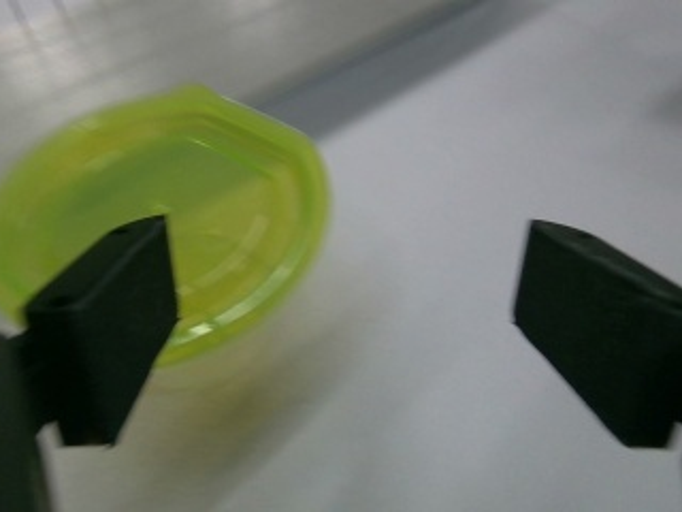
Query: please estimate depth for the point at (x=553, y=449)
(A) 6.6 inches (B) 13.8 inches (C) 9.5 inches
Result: (A) 6.6 inches
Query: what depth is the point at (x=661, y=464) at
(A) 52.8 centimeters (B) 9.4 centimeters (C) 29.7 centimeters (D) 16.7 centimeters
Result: (D) 16.7 centimeters
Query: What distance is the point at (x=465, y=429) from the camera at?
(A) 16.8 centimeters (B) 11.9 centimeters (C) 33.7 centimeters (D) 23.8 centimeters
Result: (A) 16.8 centimeters
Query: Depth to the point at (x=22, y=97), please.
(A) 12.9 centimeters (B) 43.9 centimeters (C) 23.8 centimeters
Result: (C) 23.8 centimeters
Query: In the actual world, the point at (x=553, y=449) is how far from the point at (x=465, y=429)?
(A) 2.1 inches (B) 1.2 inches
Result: (B) 1.2 inches
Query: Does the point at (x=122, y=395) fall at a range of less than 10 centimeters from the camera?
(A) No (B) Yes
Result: (B) Yes
